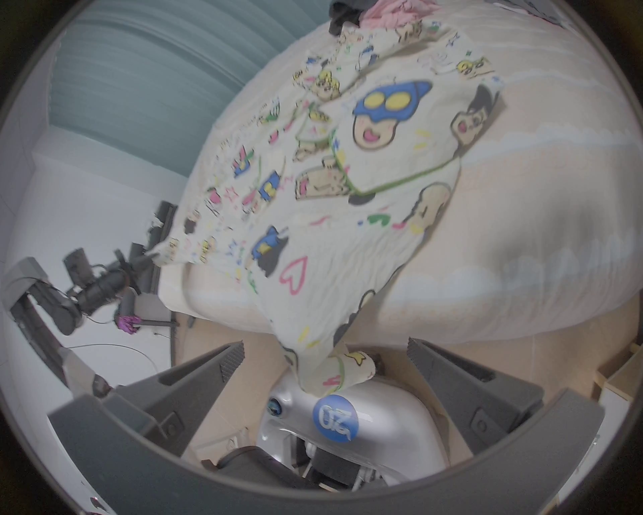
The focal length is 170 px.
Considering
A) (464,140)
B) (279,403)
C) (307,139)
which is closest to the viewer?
(464,140)

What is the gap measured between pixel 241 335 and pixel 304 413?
29.66 inches

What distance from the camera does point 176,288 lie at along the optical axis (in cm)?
39.5

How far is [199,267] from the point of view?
283mm

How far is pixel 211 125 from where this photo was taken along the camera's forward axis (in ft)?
4.329

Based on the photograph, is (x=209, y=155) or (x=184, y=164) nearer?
(x=209, y=155)

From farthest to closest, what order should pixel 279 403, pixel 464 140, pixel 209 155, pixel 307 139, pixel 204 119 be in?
pixel 204 119 → pixel 209 155 → pixel 279 403 → pixel 307 139 → pixel 464 140

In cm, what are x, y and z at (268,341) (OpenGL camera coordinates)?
(-25.0, -39.7, -75.5)

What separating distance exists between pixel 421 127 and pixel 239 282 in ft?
0.710

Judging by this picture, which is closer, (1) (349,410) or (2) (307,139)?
(2) (307,139)

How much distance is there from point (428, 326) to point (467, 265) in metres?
0.040

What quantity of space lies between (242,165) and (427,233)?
254mm

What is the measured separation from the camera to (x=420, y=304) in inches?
3.37

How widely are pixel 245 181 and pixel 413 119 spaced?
195 millimetres

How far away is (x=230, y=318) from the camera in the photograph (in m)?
0.229

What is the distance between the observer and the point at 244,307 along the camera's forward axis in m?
0.189

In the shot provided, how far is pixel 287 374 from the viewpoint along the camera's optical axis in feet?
1.162

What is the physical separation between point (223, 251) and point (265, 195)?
0.111 meters

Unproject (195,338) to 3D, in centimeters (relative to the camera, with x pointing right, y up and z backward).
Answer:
(-119.6, -76.9, -133.1)

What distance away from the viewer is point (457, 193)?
77 millimetres

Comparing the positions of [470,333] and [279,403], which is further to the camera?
[279,403]

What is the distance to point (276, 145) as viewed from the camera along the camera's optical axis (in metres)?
0.180

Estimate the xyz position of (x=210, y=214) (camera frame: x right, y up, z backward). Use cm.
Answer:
(-18.3, 7.2, -25.3)
